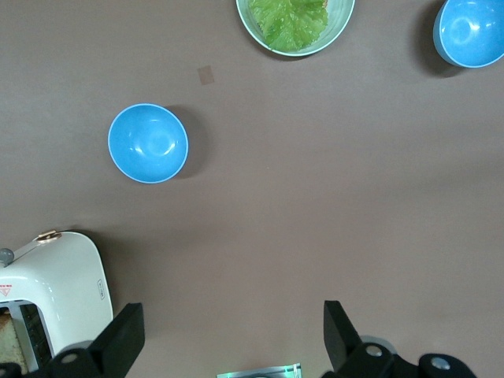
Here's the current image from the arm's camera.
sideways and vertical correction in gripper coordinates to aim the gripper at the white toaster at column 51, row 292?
Left by 12.1 in, down by 4.8 in
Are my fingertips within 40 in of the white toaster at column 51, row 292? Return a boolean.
True
